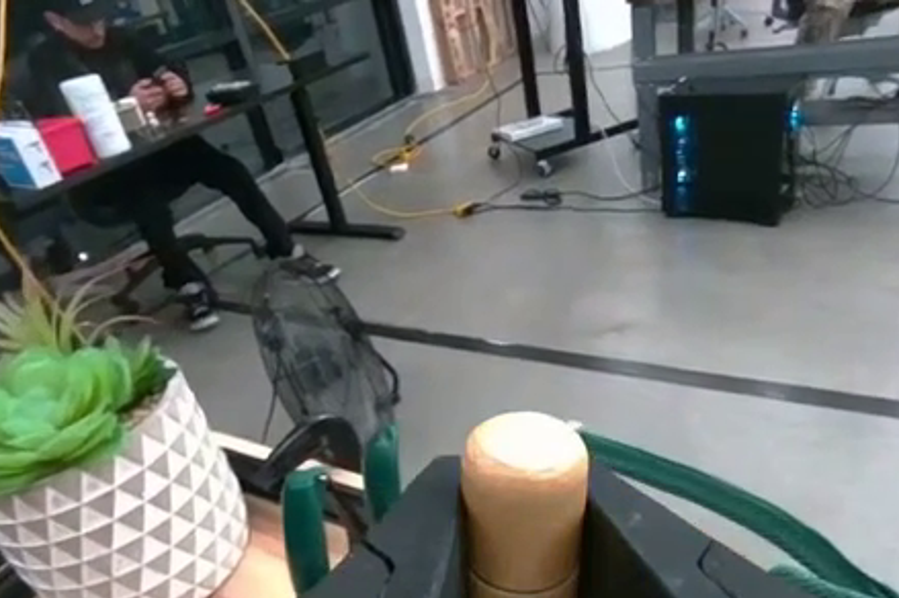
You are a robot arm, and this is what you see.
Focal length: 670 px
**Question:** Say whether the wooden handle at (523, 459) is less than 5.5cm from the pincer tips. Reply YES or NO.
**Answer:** YES

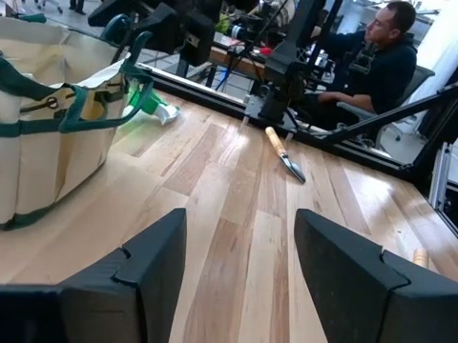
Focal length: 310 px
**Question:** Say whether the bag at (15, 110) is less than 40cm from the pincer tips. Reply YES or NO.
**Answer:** YES

